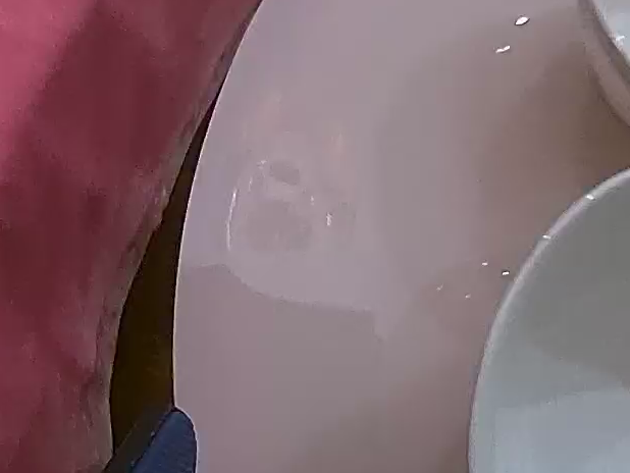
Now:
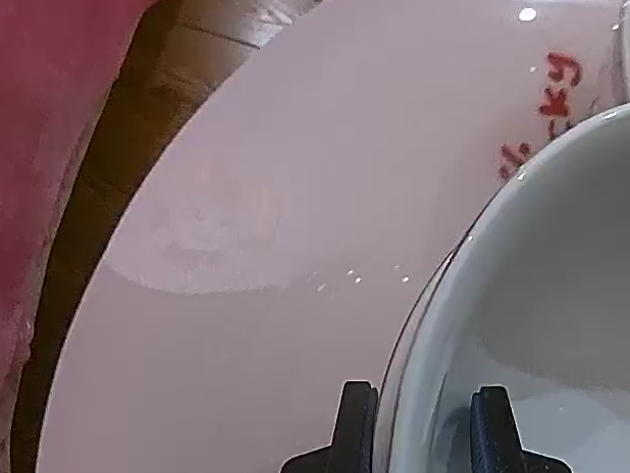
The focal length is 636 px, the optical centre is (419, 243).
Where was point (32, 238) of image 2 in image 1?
[185, 103]
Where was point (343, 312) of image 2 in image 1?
out of view
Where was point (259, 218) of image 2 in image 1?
out of view
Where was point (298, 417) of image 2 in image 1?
[495, 47]
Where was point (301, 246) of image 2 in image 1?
out of view
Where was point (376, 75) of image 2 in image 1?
out of view
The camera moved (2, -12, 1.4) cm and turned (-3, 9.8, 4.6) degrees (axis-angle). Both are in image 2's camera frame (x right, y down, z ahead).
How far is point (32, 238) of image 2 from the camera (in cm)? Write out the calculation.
Same point in image 1: (185, 103)
Lens distortion: too large to triangulate
Estimated depth ≈ 44.2 cm
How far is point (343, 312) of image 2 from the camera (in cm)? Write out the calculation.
Same point in image 1: out of view, so can't triangulate
Estimated depth ≈ 18.0 cm
